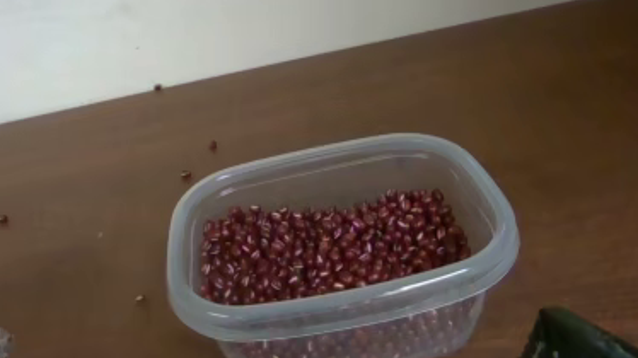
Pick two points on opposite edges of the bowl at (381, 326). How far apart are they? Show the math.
True size ≈ 15.4 cm
Opposite edges: (170, 296), (516, 226)
Size in the image = sqrt((516 - 170)^2 + (296 - 226)^2) = 353 px
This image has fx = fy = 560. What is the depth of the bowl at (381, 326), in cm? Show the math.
Distance = focal length * true size / size in the image = 560 * 15.4 / 353 = 24.4 cm
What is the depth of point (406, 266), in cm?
28.5
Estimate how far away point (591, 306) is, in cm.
28.2
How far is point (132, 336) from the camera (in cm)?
32.3
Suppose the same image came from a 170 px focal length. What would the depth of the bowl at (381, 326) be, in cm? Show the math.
Distance = focal length * true size / size in the image = 170 * 15.4 / 353 = 7.4 cm
